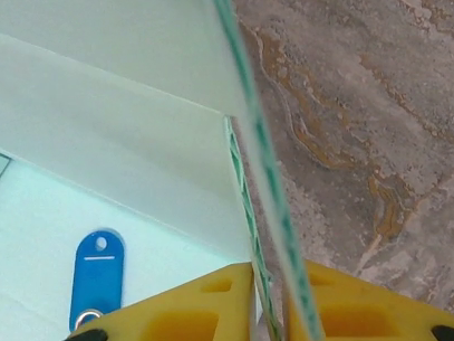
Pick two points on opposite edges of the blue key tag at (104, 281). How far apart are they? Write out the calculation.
Actual size ≈ 2.2 cm
Edge pixels: (74, 278), (122, 283)
Size in pixels = sqrt((122 - 74)^2 + (283 - 278)^2) = 48 px
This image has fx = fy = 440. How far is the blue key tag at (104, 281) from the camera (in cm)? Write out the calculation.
Depth = focal length * actual size / size in pixels = 440 * 2.2 / 48 = 20.2 cm
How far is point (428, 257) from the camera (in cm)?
20.1
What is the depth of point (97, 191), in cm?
20.3
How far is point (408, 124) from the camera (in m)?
0.220
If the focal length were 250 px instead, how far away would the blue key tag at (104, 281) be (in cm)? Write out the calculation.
Depth = focal length * actual size / size in pixels = 250 * 2.2 / 48 = 11.5 cm
